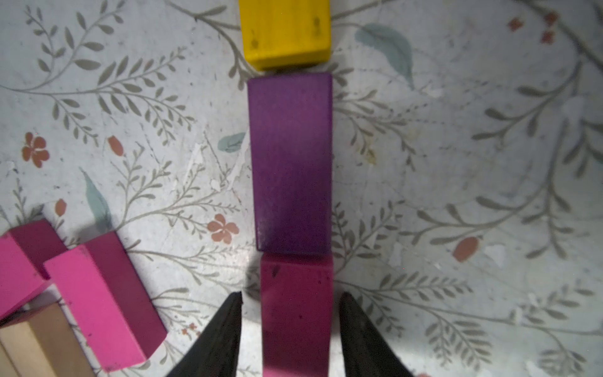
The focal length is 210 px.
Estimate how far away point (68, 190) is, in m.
0.109
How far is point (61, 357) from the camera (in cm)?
12.0
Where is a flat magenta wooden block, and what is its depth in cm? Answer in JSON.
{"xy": [297, 309], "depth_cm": 8.2}
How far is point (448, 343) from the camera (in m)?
0.091
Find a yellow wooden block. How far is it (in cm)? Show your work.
Position in the image: (285, 32)
Opposite edges: (242, 36), (331, 33)
Span in pixels = √((331 − 242)² + (36 − 33)²) = 89 px
Physical span ≈ 2.8 cm
Depth = focal length × physical span / span in pixels = 210 × 2.8 / 89 = 6.6 cm
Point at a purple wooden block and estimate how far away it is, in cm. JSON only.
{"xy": [290, 163], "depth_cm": 7.3}
